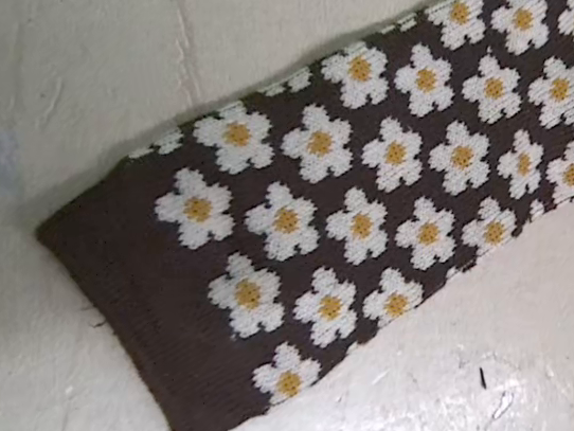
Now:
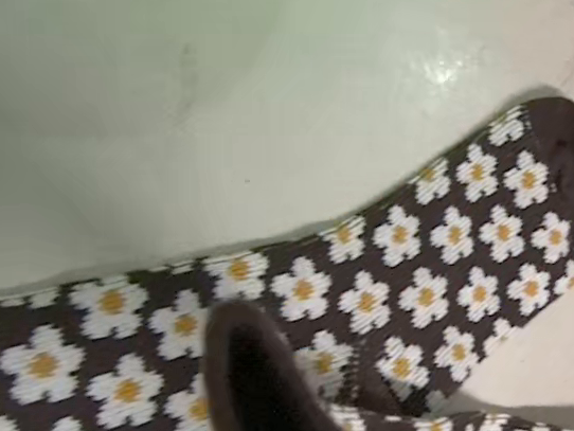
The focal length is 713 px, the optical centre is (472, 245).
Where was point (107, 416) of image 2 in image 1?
[384, 181]
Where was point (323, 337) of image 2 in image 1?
[552, 64]
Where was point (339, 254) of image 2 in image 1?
out of view
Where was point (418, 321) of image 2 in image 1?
out of view
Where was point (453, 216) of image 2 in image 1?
out of view
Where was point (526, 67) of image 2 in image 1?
out of view
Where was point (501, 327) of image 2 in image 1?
out of view
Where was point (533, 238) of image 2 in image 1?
out of view
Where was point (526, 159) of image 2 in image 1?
out of view
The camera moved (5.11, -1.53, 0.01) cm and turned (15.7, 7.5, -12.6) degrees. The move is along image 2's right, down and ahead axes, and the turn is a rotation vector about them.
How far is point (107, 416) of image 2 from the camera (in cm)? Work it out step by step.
Match in image 1: (384, 181)
Lens distortion: small, but non-square pixels can throw off triangulation
Depth by eye ≈ 21.4 cm
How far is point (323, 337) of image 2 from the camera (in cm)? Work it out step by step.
Match in image 1: (552, 64)
Lens distortion: small, but non-square pixels can throw off triangulation
Depth by eye ≈ 25.3 cm
